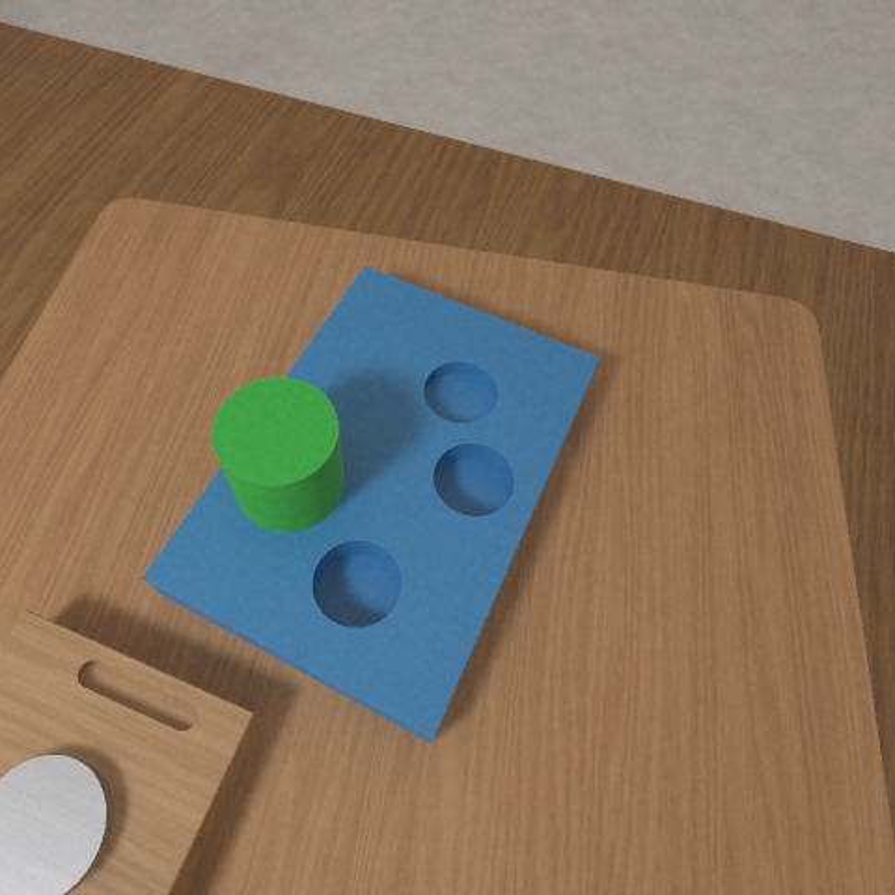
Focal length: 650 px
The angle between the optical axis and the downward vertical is 29 degrees.
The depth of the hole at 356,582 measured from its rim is 0.6 inches.
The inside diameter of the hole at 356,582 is 1.3 inches.
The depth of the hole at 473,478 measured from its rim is 0.5 inches.
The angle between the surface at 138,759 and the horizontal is 0 degrees.
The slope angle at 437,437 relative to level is 0 degrees.
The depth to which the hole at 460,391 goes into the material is 0.3 inches.
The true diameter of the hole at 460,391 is 1.2 inches.
